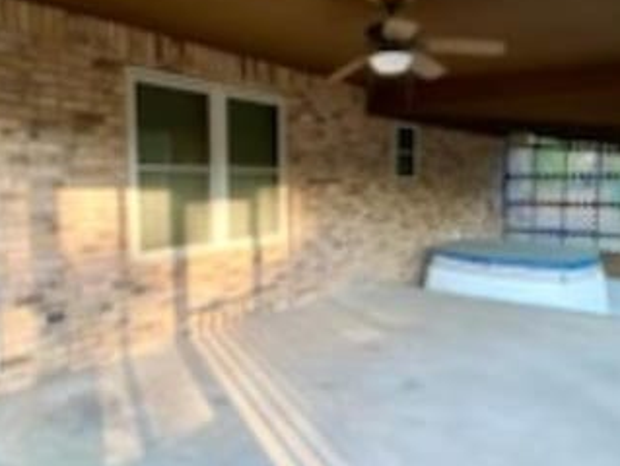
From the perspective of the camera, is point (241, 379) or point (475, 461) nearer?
point (475, 461)

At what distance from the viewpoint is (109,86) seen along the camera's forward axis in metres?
4.28

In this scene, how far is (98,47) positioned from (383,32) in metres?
2.05

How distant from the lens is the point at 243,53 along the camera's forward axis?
17.0 ft

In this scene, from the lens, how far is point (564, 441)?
3010mm

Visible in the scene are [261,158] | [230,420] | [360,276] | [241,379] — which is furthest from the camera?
[360,276]

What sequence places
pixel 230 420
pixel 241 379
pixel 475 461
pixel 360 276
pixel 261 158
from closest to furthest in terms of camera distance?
pixel 475 461 → pixel 230 420 → pixel 241 379 → pixel 261 158 → pixel 360 276

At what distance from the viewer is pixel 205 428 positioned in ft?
10.6

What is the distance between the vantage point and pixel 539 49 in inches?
185

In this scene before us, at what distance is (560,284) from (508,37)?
3.90 m

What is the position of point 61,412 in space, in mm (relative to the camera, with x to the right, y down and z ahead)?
(-1363, 987, 3437)

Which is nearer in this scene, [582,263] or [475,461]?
[475,461]

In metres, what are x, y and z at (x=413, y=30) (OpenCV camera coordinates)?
(0.56, -1.10, 3.27)

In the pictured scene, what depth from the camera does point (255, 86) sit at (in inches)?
215

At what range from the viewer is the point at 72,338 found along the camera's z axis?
4.12m

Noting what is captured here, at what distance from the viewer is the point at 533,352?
451 centimetres

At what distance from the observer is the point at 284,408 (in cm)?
347

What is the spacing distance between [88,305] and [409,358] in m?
2.25

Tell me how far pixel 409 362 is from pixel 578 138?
282 inches

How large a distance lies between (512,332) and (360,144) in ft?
9.31

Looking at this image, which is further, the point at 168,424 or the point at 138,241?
the point at 138,241

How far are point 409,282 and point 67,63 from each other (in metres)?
5.31

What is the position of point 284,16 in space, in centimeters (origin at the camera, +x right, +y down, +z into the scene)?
(-16, -143, 400)
